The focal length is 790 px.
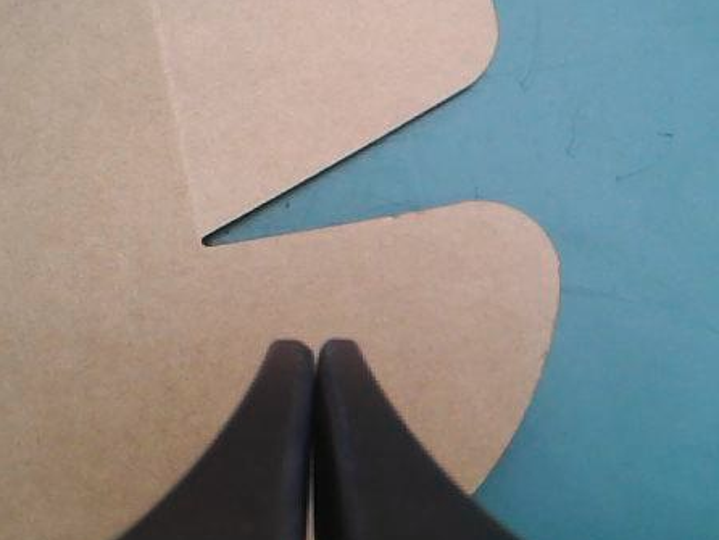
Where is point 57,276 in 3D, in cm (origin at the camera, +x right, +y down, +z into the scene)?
(-8.7, 0.2, 22.5)

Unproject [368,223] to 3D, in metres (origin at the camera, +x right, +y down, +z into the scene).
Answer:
(0.003, -0.013, 0.229)

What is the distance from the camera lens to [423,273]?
22.9cm

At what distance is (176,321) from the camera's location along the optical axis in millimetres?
226

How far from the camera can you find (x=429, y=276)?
0.229m

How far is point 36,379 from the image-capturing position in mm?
223

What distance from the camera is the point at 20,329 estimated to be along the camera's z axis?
0.734 feet

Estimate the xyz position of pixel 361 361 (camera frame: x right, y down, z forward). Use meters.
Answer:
(0.000, 0.012, 0.110)

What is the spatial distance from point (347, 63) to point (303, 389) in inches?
5.92

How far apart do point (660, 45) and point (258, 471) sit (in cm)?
20.0

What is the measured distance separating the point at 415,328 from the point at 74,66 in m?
0.125

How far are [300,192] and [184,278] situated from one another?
1.63 inches

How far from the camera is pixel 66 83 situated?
0.227m

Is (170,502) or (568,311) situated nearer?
(170,502)

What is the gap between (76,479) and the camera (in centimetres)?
22.1

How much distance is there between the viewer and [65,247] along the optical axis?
0.740 feet

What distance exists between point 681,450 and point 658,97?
99 millimetres

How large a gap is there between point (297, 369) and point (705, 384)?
0.533ft

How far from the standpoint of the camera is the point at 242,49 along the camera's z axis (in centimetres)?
23.1
